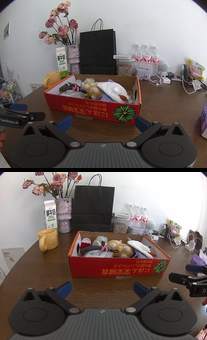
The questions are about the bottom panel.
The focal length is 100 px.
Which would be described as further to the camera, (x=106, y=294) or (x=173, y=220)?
(x=173, y=220)

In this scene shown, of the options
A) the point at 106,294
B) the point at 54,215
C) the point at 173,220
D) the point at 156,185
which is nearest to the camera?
the point at 106,294

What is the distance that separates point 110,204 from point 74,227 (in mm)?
283

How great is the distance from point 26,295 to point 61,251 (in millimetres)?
349

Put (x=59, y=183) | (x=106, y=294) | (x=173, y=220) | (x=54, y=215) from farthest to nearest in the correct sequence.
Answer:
(x=173, y=220)
(x=54, y=215)
(x=59, y=183)
(x=106, y=294)

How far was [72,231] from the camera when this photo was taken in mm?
607

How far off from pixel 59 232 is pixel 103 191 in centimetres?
40.4

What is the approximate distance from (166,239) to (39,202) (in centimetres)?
113.4

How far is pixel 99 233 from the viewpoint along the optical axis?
43.3cm

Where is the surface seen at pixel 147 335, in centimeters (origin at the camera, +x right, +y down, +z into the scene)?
(2.3, 4.0, 3.4)

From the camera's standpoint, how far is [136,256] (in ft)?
1.017

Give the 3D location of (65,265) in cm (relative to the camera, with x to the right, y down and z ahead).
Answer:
(-12.6, 2.4, 31.5)

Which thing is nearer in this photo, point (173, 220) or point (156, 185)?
point (156, 185)

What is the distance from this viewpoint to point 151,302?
6.9cm

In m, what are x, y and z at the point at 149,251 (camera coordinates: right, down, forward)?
(0.181, -0.028, 0.344)

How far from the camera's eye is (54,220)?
51.2cm

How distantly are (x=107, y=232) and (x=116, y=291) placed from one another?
11.18 inches

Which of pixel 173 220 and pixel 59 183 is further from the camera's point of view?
pixel 173 220

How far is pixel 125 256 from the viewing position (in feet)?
1.080

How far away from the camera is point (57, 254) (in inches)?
14.44

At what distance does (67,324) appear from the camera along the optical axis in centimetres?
4.3

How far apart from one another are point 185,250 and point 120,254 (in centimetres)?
68.7

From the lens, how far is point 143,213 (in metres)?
0.671
